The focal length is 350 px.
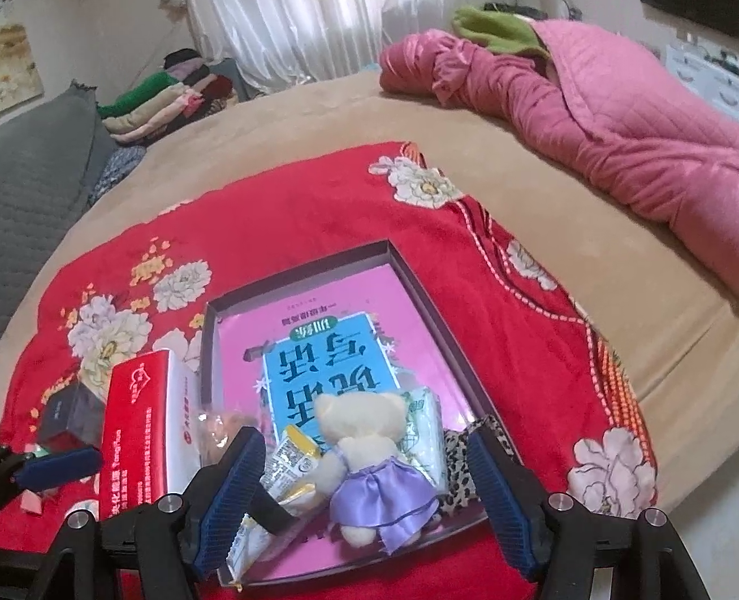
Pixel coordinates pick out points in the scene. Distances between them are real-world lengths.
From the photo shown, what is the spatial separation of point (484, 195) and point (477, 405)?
1.187 feet

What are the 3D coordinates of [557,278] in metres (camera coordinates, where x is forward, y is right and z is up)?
(0.360, 0.214, 0.030)

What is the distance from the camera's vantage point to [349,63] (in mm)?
2300

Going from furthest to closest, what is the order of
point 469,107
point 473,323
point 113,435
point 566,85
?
point 469,107
point 566,85
point 473,323
point 113,435

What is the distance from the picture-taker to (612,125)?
45.1cm

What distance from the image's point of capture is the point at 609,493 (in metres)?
0.19

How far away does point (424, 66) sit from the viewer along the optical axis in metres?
0.83

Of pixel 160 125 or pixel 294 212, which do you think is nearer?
pixel 294 212

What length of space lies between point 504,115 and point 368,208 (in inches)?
20.80

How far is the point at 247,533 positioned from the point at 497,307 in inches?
11.63

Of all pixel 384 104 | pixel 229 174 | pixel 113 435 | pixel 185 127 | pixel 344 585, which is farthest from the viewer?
pixel 185 127

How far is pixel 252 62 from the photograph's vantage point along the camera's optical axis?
2.09m

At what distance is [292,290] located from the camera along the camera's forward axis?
39.5 centimetres

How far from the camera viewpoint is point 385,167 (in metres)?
0.59

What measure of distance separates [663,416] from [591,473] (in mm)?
103

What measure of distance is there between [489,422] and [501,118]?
2.668 ft

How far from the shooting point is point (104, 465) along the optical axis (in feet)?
0.60

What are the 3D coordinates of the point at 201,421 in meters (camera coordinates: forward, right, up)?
(0.240, -0.134, -0.093)

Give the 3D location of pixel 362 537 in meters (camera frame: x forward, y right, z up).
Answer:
(0.156, -0.004, -0.127)

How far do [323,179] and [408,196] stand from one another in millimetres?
168

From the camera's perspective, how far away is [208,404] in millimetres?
288

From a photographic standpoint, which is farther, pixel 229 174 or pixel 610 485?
pixel 229 174

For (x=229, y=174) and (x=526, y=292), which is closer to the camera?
(x=526, y=292)
